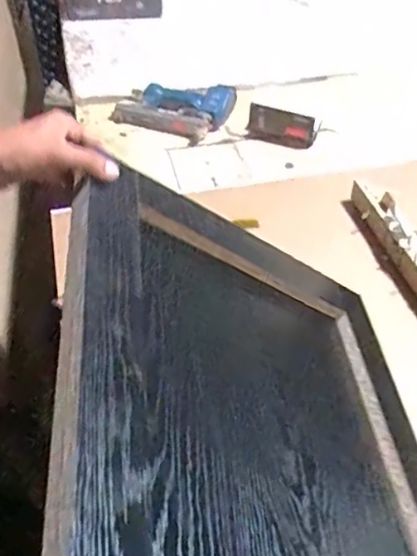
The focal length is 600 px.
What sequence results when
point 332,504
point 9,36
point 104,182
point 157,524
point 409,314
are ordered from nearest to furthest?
point 157,524
point 332,504
point 104,182
point 409,314
point 9,36

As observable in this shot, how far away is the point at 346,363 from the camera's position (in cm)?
68.0

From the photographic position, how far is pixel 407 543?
1.799 ft

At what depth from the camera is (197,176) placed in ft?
3.611

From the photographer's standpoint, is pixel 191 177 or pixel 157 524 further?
pixel 191 177

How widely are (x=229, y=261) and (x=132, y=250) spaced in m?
0.156

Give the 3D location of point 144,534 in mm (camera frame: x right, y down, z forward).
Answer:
(-38, 150, 362)

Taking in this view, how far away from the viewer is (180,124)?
1.179m

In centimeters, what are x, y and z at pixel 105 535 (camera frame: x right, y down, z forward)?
(-5.7, 14.3, 34.4)

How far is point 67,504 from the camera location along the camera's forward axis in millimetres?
346

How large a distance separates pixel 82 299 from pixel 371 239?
63.2 cm

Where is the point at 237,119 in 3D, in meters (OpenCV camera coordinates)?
(0.060, -0.328, 1.237)

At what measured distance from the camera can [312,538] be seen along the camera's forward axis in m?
0.472

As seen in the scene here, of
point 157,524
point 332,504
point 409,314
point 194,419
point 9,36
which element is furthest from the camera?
point 9,36

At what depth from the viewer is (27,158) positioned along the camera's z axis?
0.537 m

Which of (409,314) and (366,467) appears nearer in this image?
(366,467)

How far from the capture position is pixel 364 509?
539mm

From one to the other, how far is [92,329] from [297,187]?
0.649 meters

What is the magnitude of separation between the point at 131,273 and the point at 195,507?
19.4 centimetres

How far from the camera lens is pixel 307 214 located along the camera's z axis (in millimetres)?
997

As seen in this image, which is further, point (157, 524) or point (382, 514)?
point (382, 514)

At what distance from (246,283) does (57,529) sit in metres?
0.381

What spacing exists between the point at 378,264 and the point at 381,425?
1.041 feet
